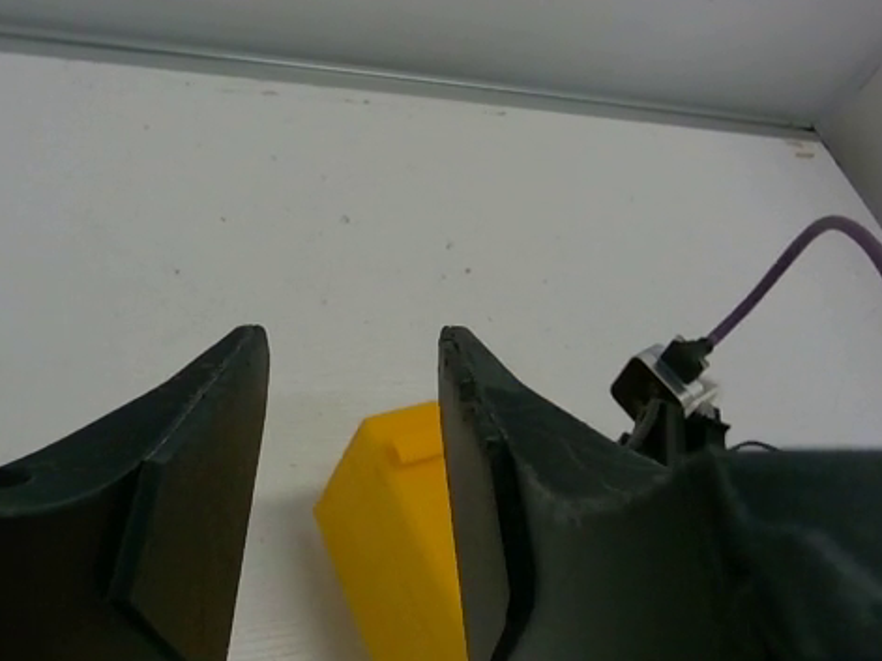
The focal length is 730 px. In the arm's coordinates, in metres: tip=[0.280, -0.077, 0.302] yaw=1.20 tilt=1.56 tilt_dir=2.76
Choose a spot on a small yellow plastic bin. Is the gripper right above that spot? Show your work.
Small yellow plastic bin: at (382, 512)
Spot straight below the gripper: (208, 642)
Gap right in the image ≈ 0.065 m
Gap up in the image ≈ 0.039 m
Image right, in the arm's axes = (cos(yaw), sin(yaw)) = (cos(1.20), sin(1.20)) = (0.362, 0.932)
Image up, in the arm's axes = (-sin(yaw), cos(yaw)) = (-0.932, 0.362)
Move = gap right * image right + gap up * image up = 0.065 * (0.362, 0.932) + 0.039 * (-0.932, 0.362) = (-0.013, 0.075) m
Goal = tip + move = (0.280, -0.077) + (-0.013, 0.075) = (0.267, -0.002) m
Distance to move = sqrt((-0.013)^2 + 0.075^2) = 0.076 m
Lined up (within 0.02 m)? 0.076 >= 0.02, so no
